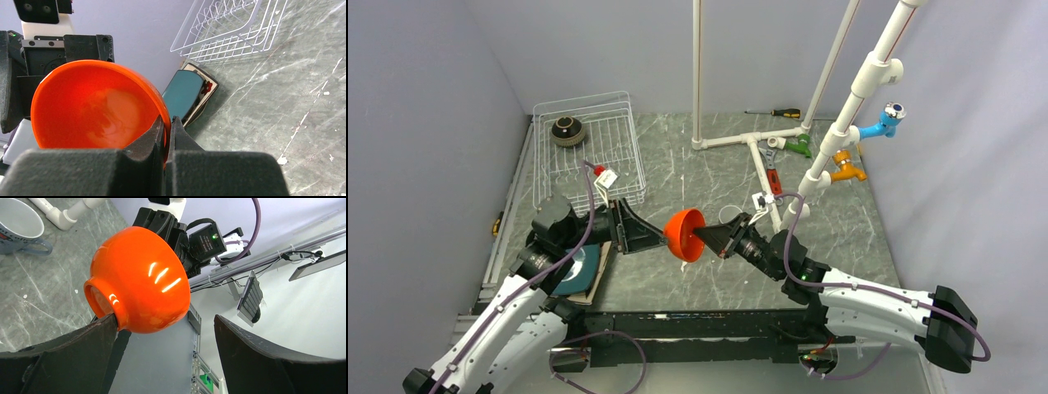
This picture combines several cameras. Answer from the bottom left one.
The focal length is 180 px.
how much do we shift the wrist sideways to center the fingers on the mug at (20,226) Something like 25.8 cm to the left.
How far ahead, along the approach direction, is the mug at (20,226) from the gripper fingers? Around 20.0 cm forward.
